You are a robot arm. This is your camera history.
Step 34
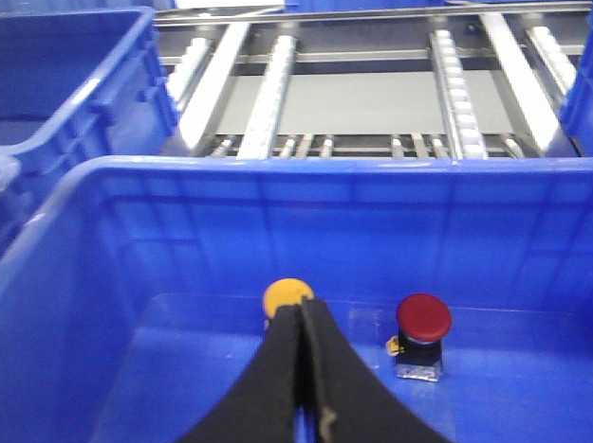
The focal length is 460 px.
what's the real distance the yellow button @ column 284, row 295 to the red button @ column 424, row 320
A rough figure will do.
101 mm.

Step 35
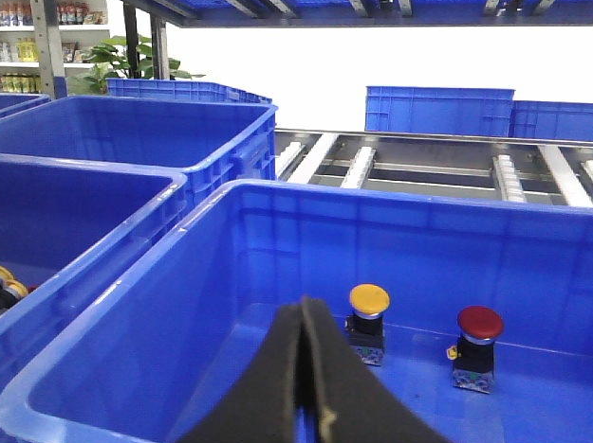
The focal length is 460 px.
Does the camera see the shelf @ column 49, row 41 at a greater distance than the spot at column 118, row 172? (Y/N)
Y.

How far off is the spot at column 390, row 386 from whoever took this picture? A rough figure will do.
438 mm.

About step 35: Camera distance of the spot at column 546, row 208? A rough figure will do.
409 mm.

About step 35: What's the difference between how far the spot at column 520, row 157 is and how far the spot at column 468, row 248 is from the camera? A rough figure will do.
667 mm.

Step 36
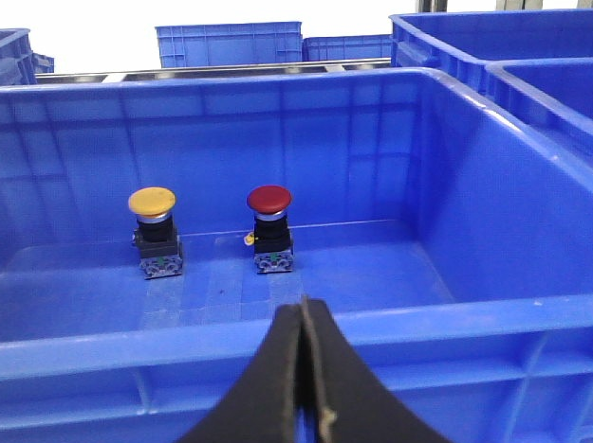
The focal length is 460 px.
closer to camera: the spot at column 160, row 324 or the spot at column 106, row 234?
The spot at column 160, row 324.

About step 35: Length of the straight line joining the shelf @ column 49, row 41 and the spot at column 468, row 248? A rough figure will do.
1379 mm.

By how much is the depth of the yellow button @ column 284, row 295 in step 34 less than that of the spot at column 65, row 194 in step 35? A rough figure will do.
203 mm.

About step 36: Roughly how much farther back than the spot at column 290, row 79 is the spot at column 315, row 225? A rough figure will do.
76 mm.

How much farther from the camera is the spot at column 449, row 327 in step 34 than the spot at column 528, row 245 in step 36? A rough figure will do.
48 mm.

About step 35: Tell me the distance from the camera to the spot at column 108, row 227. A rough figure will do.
557 mm.

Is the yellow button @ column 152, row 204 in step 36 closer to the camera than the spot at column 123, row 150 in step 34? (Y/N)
Y.

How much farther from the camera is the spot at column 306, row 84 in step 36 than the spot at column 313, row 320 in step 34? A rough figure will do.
299 mm.

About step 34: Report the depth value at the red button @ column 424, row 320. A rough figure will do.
326 mm.

